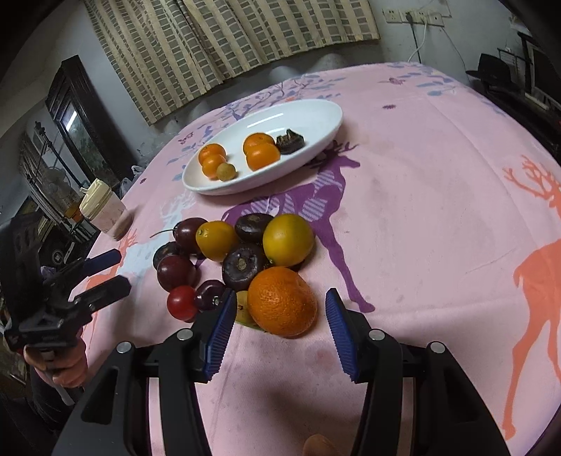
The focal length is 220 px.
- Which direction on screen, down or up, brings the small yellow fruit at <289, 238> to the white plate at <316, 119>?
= up
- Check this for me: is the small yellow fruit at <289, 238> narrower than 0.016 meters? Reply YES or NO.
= NO.
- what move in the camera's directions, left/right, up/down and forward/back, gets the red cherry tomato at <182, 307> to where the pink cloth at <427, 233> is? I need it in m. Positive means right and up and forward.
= 0.191, 0.061, -0.022
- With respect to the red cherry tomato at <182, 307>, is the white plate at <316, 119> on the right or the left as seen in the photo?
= right
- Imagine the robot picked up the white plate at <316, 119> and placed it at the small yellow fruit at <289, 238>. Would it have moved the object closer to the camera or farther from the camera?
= closer
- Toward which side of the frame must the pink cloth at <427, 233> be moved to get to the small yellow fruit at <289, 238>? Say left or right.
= left
